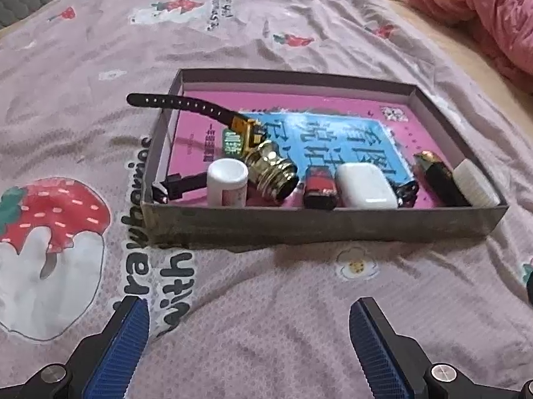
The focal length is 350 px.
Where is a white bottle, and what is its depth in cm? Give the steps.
Position in the image: (227, 182)
Edge pixels: (226, 207), (228, 158)
Apparent size = √((228 - 226)² + (207 - 158)²) = 49 px
True size ≈ 3.3 cm
Distance from the camera = focal length × true size / apparent size = 350 × 3.3 / 49 = 23.6 cm
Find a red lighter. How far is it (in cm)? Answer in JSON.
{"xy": [320, 188], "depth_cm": 23.7}
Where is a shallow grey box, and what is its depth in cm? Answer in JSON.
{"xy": [316, 224], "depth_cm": 24.3}
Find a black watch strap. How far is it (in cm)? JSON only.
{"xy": [179, 103], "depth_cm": 30.6}
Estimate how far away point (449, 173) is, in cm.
28.5
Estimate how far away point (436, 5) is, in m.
0.837
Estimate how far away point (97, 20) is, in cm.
55.8
